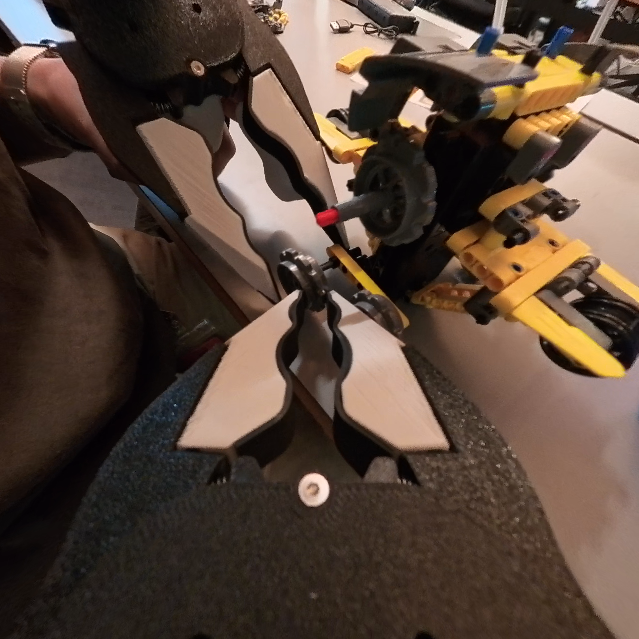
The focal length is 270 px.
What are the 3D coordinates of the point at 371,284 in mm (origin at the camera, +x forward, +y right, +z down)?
(156, 30, -20)

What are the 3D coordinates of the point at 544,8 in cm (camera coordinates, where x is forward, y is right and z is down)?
(116.9, 98.2, -135.5)

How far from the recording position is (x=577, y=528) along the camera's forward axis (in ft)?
0.43

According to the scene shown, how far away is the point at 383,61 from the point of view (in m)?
0.09

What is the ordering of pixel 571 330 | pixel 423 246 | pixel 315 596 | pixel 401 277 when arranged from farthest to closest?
pixel 401 277, pixel 423 246, pixel 571 330, pixel 315 596

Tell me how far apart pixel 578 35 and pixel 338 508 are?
9.120 ft

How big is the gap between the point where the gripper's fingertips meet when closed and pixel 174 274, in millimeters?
252

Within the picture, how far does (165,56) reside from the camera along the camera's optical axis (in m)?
0.12

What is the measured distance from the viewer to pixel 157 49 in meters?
0.12

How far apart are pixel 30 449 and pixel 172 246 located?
0.903 feet

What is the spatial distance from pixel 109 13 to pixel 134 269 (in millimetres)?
252

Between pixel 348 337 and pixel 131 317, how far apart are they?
0.19 meters

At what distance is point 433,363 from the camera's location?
170mm

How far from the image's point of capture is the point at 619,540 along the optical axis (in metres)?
0.13

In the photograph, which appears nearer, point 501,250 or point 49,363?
point 501,250

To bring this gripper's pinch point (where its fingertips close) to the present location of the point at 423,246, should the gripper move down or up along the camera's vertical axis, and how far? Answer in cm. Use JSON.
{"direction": "up", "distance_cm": 2.2}

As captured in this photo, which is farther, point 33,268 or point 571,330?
point 33,268

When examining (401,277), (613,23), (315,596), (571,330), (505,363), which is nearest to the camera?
(315,596)

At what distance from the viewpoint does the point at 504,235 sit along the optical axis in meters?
0.11

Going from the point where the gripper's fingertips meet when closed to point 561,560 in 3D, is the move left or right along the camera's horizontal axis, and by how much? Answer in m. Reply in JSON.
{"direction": "right", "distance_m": 0.043}

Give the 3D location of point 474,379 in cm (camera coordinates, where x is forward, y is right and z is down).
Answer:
(16.7, 9.7, 3.7)

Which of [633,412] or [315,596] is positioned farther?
[633,412]

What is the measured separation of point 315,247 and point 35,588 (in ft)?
0.92

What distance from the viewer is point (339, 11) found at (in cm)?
52.4

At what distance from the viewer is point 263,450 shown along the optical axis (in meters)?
0.07

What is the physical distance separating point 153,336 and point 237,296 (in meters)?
0.12

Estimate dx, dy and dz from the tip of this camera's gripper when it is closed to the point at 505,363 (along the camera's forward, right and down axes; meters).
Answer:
(0.023, 0.122, 0.043)
